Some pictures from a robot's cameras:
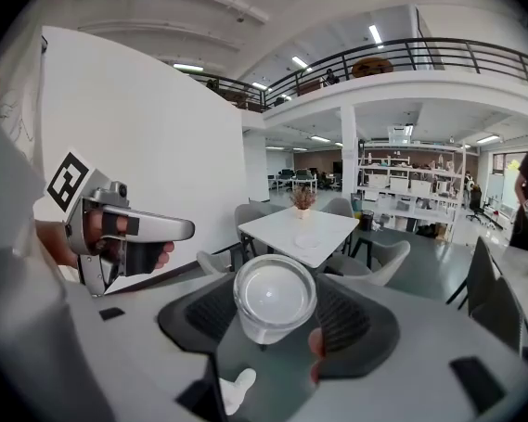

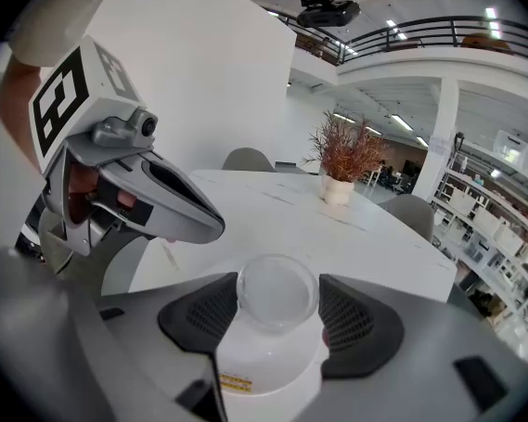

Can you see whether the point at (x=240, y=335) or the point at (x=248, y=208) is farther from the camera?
The point at (x=248, y=208).
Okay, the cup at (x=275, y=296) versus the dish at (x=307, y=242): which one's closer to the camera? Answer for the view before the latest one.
The cup.
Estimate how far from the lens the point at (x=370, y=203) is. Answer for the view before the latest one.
About 236 centimetres.
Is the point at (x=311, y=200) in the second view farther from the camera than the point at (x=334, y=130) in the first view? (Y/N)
N.
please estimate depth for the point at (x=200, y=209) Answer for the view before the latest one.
About 159 centimetres.
